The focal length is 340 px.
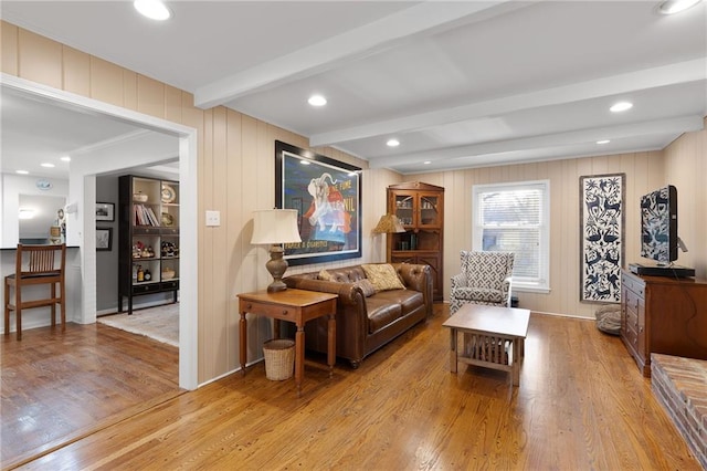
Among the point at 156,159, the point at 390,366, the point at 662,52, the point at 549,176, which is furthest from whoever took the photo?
the point at 549,176

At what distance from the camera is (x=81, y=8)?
1744 mm

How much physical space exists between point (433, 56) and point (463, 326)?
2099 mm

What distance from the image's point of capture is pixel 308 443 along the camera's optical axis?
203 centimetres

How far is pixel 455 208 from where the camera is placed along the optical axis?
585 cm

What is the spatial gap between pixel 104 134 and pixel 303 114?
2.51 meters

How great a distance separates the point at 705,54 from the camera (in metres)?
2.18

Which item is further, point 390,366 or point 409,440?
point 390,366

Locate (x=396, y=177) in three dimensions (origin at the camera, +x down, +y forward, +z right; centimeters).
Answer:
(-103, 610, 75)

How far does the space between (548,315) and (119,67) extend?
572cm

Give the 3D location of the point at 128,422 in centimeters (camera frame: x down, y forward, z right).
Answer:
(122, 223, -146)

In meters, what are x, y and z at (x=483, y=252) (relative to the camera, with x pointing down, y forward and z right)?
(0.26, 5.12, 1.94)

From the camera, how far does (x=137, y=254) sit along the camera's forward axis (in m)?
5.42

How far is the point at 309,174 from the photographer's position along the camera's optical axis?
3.96m

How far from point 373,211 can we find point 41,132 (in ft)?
13.8

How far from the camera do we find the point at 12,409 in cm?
238

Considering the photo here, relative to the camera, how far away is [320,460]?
188 cm

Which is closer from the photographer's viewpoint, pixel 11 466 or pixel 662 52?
pixel 11 466

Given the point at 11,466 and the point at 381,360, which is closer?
the point at 11,466

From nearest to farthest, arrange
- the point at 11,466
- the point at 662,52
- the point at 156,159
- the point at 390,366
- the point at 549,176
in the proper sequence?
the point at 11,466 → the point at 662,52 → the point at 390,366 → the point at 156,159 → the point at 549,176

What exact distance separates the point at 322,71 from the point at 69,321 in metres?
5.14

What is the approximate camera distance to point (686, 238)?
11.5ft

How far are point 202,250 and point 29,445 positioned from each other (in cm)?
150
